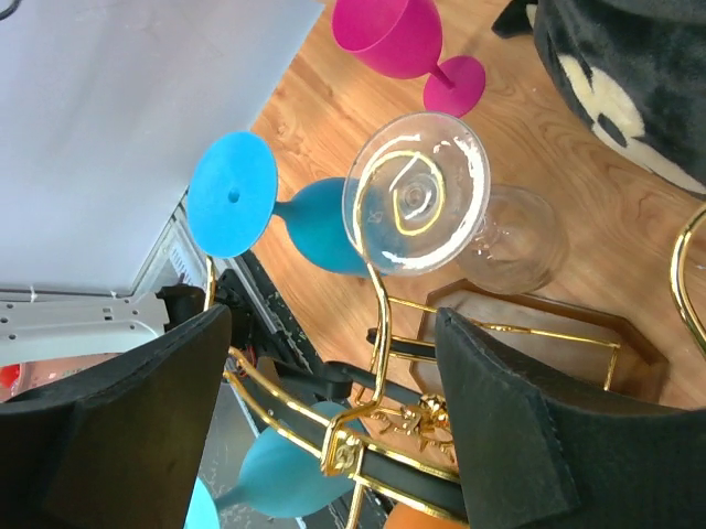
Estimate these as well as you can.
- Can you tell how far the spot at (x=93, y=473) is from the camera? Reply in plain English.
- Roughly 7.1 centimetres.
- Can you tell how far the spot at (x=520, y=151) is from the camera? Reply in plain English.
- Roughly 43.1 centimetres.
- Can you tell how far the spot at (x=539, y=391) is from the camera? Reply in plain English.
- Roughly 7.6 centimetres.
- Can you tell how far the spot at (x=65, y=364) is from the camera? Reply in plain English.
- Roughly 78.9 centimetres.
